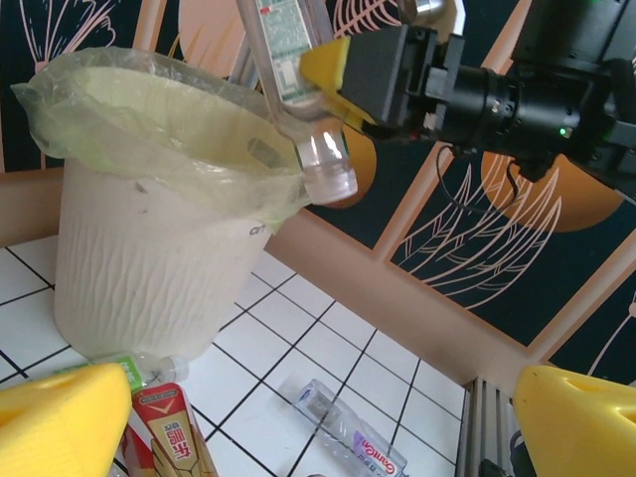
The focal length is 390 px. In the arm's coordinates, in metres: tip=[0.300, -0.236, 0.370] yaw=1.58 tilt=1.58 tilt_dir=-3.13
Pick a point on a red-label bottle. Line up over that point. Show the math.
Red-label bottle: pixel (174, 432)
Going straight down, the gripper lands: below the picture
Offset right in the picture ≈ -0.023 m
Offset up in the picture ≈ 0.187 m
Picture right, in the arm's axes = (cos(yaw), sin(yaw)) = (cos(1.58), sin(1.58)) = (-0.009, 1.000)
Picture up, in the arm's axes = (-sin(yaw), cos(yaw)) = (-1.000, -0.009)
Move = offset right * picture right + offset up * picture up = -0.023 * (-0.009, 1.000) + 0.187 * (-1.000, -0.009) = (-0.187, -0.025) m
Target = tip + move = (0.300, -0.236) + (-0.187, -0.025) = (0.113, -0.261) m
Distance to move = sqrt((-0.187)^2 + (-0.025)^2) = 0.189 m
Lined up to begin with (within 0.02 m)? 0.189 >= 0.02, so no
